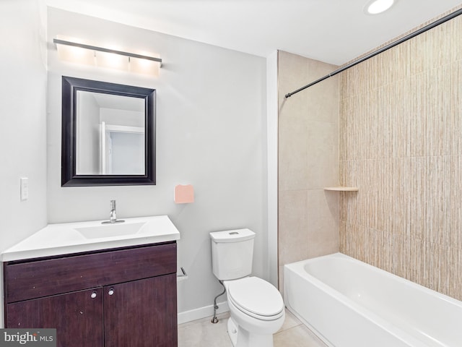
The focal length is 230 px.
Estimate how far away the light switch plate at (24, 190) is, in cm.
128.1
